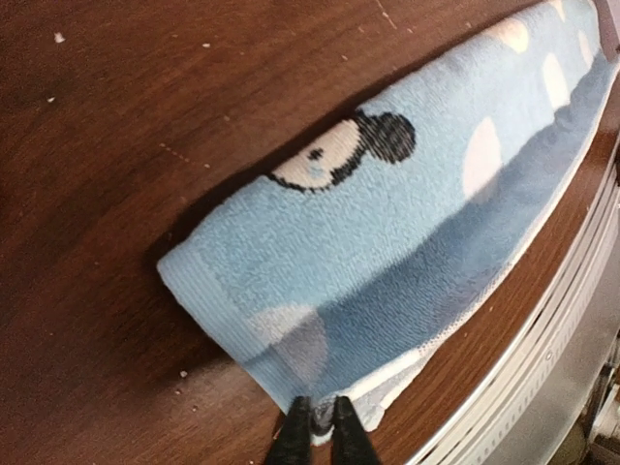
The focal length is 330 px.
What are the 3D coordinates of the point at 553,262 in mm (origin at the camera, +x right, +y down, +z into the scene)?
(208, 17, 236)

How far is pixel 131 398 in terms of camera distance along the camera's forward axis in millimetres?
100

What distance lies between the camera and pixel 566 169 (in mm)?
158

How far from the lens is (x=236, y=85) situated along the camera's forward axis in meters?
0.100

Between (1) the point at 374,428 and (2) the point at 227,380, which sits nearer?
(2) the point at 227,380

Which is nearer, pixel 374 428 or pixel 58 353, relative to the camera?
pixel 58 353

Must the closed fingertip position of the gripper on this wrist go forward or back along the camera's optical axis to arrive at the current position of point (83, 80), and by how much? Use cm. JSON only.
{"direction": "back", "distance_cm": 1.7}

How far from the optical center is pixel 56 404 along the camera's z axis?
8.5 centimetres

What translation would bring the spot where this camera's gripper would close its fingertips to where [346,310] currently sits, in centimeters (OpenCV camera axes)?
(1.0, -2.7, 2.8)

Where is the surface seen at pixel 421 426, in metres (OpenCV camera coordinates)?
(0.069, 0.122, 0.185)

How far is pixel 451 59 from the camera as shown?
12.9 cm

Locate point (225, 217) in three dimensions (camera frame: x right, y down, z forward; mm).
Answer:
(-28, -8, 96)

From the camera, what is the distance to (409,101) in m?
0.117

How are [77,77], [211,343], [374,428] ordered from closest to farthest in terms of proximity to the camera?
[77,77] < [211,343] < [374,428]

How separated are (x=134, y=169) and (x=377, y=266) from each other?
0.094m

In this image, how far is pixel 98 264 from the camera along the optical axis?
0.089 meters

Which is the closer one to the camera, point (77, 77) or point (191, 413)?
point (77, 77)

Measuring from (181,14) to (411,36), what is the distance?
10.2cm

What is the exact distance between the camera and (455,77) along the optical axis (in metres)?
0.127

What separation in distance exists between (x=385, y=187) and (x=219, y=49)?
3.06 inches

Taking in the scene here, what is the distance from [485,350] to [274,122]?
0.202m

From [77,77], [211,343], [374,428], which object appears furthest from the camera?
[374,428]

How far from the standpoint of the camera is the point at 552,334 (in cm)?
26.4

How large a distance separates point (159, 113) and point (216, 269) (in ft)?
0.175

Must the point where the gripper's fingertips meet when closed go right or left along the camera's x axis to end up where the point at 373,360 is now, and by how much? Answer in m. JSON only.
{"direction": "right", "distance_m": 0.019}

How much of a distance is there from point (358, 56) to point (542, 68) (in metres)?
0.156

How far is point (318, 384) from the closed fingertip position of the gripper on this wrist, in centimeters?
1.6
